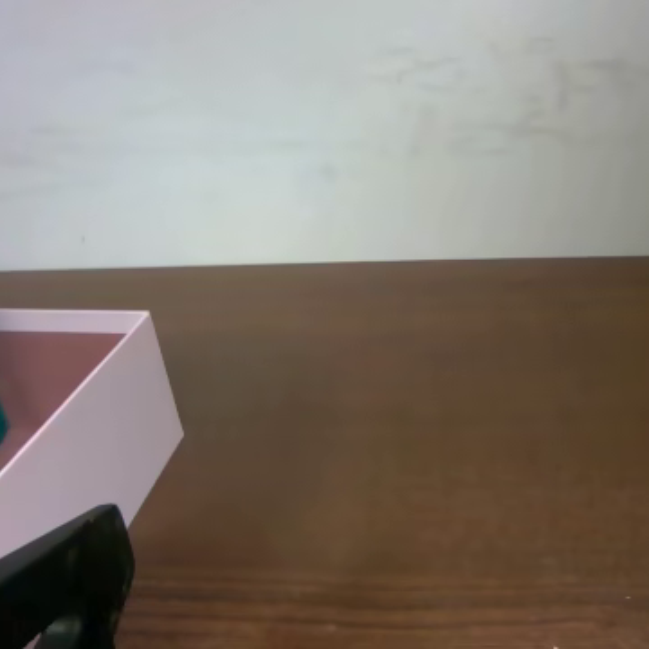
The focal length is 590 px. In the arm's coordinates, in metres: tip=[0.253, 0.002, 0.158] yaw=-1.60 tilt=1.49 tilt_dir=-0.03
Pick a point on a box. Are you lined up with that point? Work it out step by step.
Box: pixel (67, 363)
Going straight down, the gripper lands: below the image
Gap right in the image: about -0.216 m
Gap up in the image: about 0.235 m
Image right, in the arm's axes = (cos(yaw), sin(yaw)) = (cos(-1.60), sin(-1.60)) = (-0.029, -1.000)
Image up, in the arm's axes = (-sin(yaw), cos(yaw)) = (1.000, -0.029)
Move = gap right * image right + gap up * image up = -0.216 * (-0.029, -1.000) + 0.235 * (1.000, -0.029) = (0.241, 0.209) m
New position = tip + move = (0.253, 0.002) + (0.241, 0.209) = (0.494, 0.211) m
Length of the move = sqrt(0.241^2 + 0.209^2) = 0.319 m
Lined up (within 0.02 m)? 0.319 >= 0.02, so no
